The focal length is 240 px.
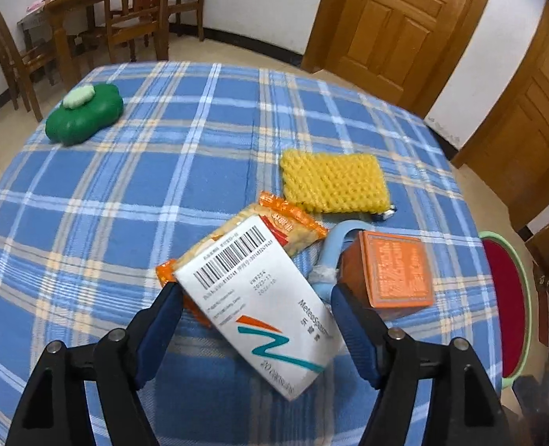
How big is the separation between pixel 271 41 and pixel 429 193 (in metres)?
1.907

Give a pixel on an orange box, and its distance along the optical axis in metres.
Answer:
(388, 272), 0.118 metres

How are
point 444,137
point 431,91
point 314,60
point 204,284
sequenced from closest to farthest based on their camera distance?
point 204,284
point 431,91
point 444,137
point 314,60

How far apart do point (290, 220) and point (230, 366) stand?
0.310 ft

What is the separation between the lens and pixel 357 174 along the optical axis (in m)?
0.180

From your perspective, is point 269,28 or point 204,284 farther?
point 269,28

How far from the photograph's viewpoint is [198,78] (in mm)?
261

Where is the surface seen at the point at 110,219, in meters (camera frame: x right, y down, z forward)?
(-0.118, -0.002, 0.146)

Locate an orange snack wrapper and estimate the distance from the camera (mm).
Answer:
[286, 221], 149 mm

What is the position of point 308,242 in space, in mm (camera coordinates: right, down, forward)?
(21, 13, 153)

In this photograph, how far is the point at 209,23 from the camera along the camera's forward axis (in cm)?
155.6

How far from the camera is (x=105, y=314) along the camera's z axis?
0.114 m

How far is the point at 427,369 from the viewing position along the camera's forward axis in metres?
0.061

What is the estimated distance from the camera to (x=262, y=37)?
59.67 inches

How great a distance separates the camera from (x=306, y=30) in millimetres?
1333

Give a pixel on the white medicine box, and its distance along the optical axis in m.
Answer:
[263,308], 0.108 m

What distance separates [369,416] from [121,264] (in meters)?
0.191

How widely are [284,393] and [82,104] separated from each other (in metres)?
0.291

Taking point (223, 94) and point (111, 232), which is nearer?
point (111, 232)

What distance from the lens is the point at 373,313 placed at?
8.8 centimetres
